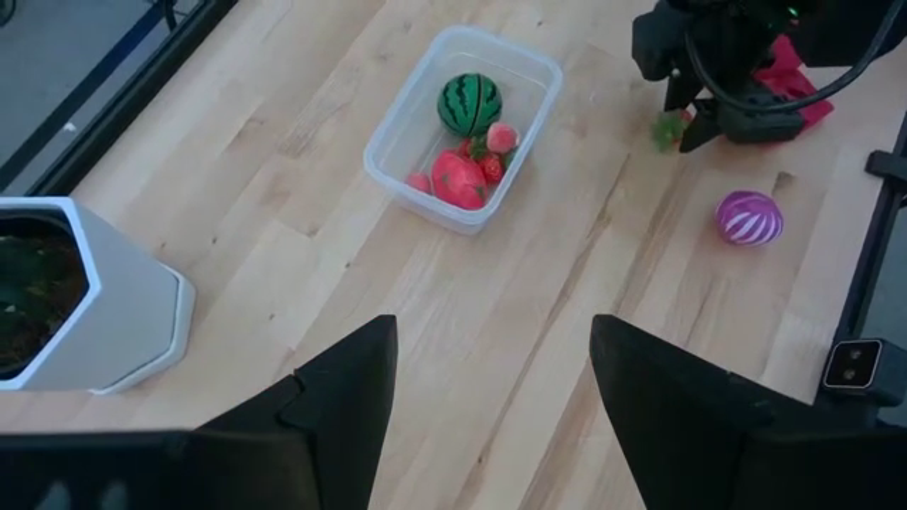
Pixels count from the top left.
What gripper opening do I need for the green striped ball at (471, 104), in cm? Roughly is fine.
6 cm

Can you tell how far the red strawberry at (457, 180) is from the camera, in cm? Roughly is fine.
41 cm

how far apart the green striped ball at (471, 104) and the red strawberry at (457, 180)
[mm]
75 mm

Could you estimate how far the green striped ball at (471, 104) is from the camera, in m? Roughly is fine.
0.42 m

